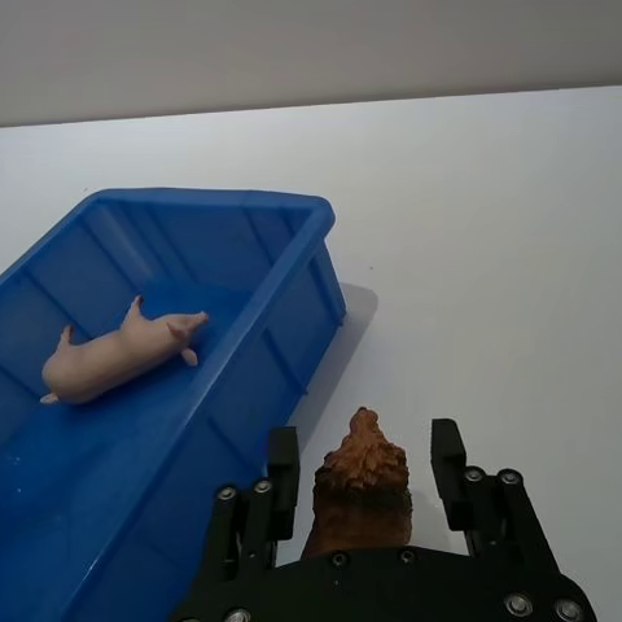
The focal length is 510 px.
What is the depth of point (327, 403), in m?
0.26
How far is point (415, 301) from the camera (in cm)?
29.2
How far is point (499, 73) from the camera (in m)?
0.42
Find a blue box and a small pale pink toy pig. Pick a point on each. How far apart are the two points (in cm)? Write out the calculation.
Blue box: at (74, 508), depth ≈ 25.3 cm
Small pale pink toy pig: at (86, 369), depth ≈ 27.8 cm
Offset in the image plane ≈ 6.7 cm
Depth offset = 27.8 − 25.3 = 2.5 cm
Straight-line distance = √(offset in the image plane² + depth offset²) = √(6.7² + 2.5²) = 7.2 cm
